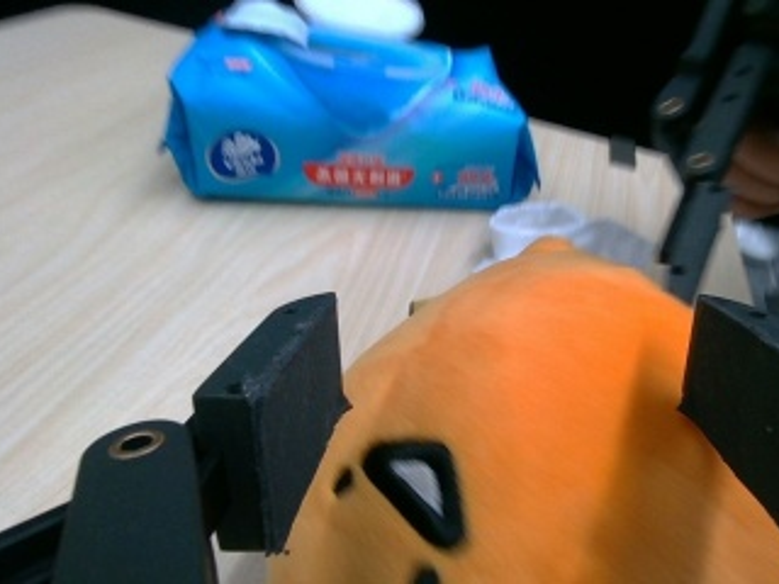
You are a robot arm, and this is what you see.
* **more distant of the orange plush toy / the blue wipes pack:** blue wipes pack
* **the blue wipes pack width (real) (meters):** 0.099
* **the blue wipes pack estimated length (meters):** 0.189
